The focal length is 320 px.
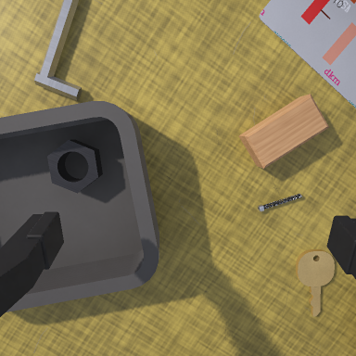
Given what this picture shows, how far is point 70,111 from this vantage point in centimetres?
15.4

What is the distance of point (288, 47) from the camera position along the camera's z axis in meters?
0.187

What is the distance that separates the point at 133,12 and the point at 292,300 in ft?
0.662

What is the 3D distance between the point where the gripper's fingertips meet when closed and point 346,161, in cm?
12.2

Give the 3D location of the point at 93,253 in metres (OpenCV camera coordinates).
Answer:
(-0.052, 0.046, 0.195)

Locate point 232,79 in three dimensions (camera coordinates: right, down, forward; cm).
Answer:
(3.2, -5.8, 18.8)

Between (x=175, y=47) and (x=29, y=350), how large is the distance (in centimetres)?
21.0

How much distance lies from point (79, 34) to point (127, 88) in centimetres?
4.0

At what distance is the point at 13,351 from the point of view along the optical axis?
20.5 centimetres

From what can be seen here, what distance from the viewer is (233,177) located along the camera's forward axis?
0.643ft

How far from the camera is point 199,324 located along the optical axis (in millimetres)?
208

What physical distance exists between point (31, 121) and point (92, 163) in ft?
0.122

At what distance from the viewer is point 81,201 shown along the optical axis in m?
0.191

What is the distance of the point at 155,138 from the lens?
191 millimetres

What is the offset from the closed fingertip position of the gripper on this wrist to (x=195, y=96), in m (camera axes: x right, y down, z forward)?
(0.003, -0.069, 0.058)

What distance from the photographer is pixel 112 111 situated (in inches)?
6.10

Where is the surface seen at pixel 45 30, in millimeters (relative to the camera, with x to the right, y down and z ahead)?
(-75, -83, 180)

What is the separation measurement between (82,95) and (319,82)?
5.49 inches

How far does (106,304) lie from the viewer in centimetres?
20.3

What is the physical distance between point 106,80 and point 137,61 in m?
0.021
